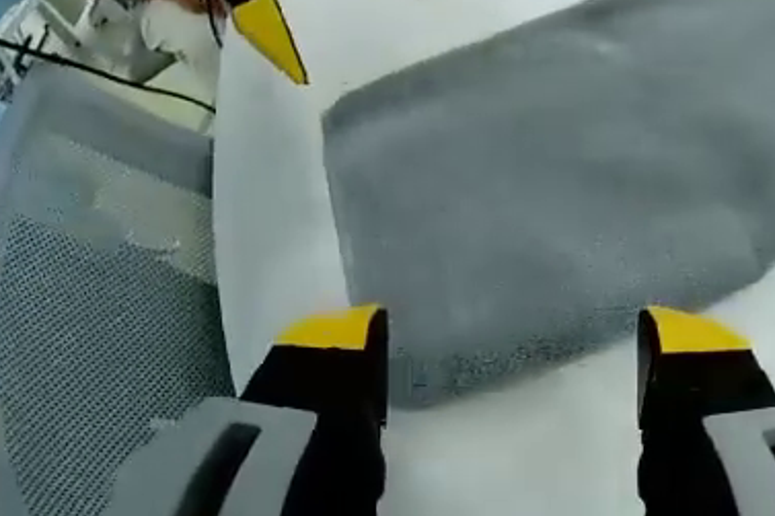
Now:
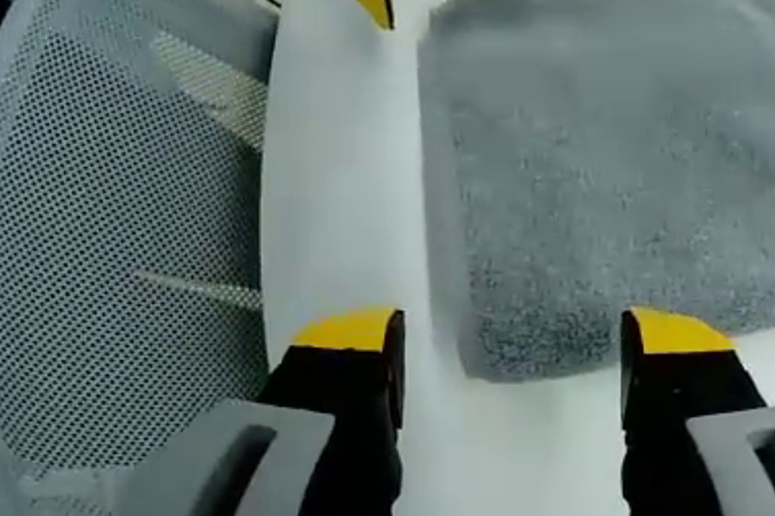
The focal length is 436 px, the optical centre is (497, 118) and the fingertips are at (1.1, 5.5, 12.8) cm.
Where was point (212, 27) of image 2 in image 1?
[161, 157]
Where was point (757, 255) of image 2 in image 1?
[646, 262]
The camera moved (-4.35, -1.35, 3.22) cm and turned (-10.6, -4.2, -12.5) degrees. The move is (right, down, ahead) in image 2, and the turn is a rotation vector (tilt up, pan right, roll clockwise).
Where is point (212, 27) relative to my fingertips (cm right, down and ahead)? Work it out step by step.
In image 1: (161, 157)
Lens distortion: too large to triangulate
Depth ≈ 23.0 cm
Right of the camera ≈ -18.1 cm
Down from the camera ≈ -5.8 cm
From the fingertips = (right, down, depth) - fingertips = (-18.1, -5.8, 23.0) - (1.1, 5.5, 12.8) = (-19.2, -11.3, 10.2) cm
If I closed now, would that point be between the fingertips? no
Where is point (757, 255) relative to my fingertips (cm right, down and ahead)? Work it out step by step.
In image 1: (646, 262)
Lens distortion: too large to triangulate
Depth ≈ 16.0 cm
Right of the camera ≈ 11.5 cm
Down from the camera ≈ 6.0 cm
From the fingertips = (right, down, depth) - fingertips = (11.5, 6.0, 16.0) - (1.1, 5.5, 12.8) = (10.4, 0.5, 3.2) cm
If I closed now, would that point be between the fingertips? no
